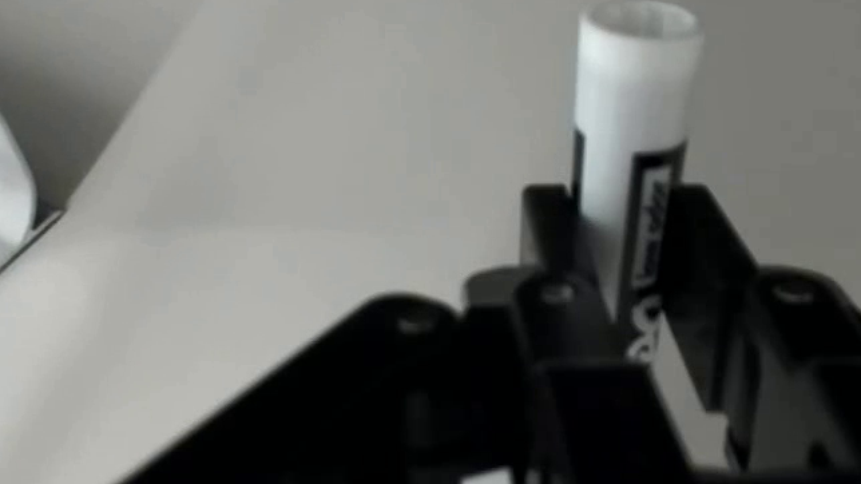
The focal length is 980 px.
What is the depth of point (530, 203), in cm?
16.1
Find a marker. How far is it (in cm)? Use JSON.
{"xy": [638, 36], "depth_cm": 14.2}
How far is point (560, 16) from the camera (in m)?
0.33
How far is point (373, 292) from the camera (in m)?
0.25
